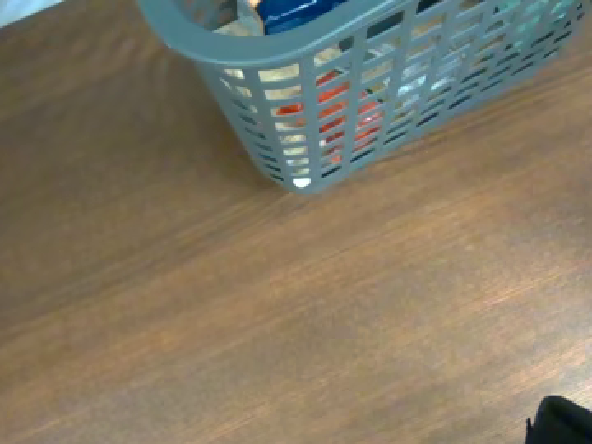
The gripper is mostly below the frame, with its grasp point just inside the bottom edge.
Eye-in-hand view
Prompt: The container at (425, 45), relative to the gripper: left side or right side?
Response: right

Prompt: Which way, up or down in its own camera frame, should the end effector shift to point directly at the container at (425, 45)?
Response: up

Prompt: What's the approach distance from the fingertips to the container at (425, 45)? I need it in inches. Round it. Say it as you would aloud.
Response: fourteen inches

